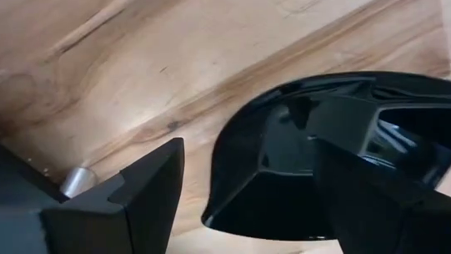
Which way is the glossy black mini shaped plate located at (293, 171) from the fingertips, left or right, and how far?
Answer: Maybe 1.7cm to the right.
